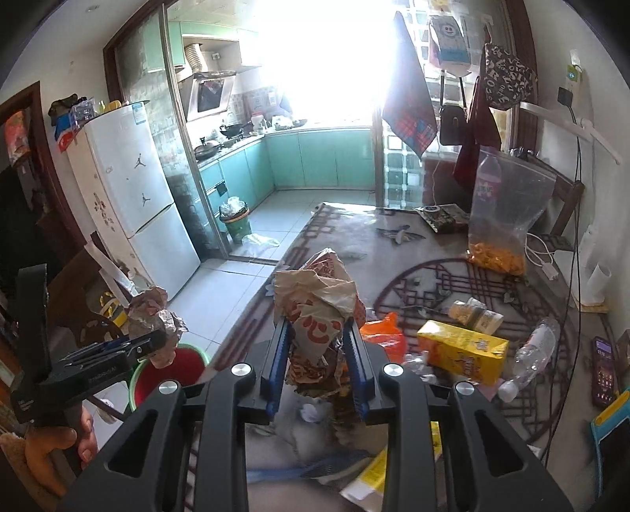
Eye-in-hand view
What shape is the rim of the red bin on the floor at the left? Round
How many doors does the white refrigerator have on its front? The refrigerator has two doors on its front.
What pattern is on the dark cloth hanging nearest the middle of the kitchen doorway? A plaid or checked pattern
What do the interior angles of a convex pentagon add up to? The interior angles of a convex pentagon add up to 540 degrees.
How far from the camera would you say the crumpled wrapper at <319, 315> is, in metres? 0.116 m.
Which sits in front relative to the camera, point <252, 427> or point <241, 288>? Point <252, 427>.
